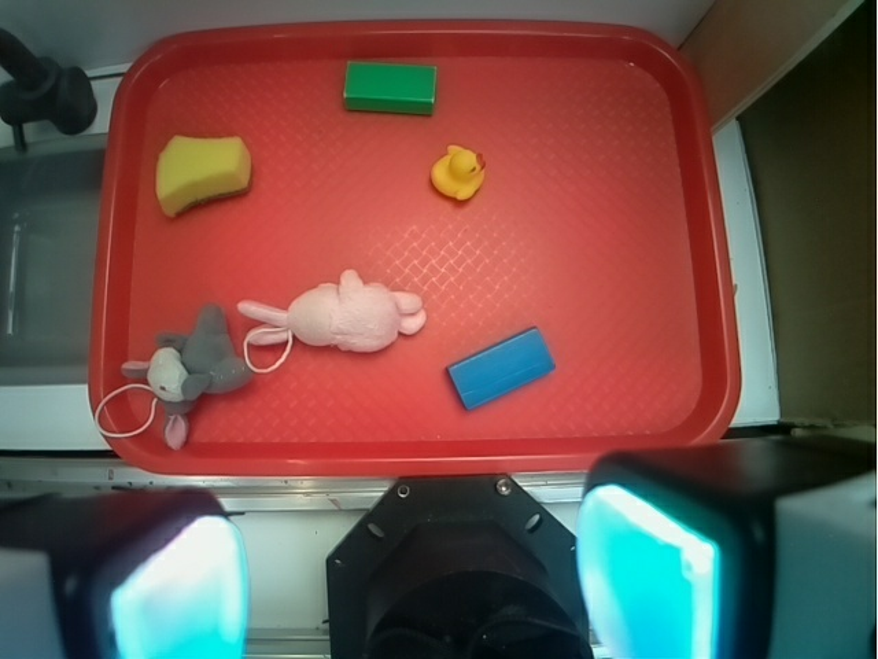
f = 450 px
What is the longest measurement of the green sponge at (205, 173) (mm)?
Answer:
59 millimetres
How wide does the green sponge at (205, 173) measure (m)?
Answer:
0.040 metres
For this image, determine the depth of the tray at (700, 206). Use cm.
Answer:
29.4 centimetres
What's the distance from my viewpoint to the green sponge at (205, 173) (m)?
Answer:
0.273 metres
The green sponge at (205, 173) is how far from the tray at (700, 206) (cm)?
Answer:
32.2 centimetres
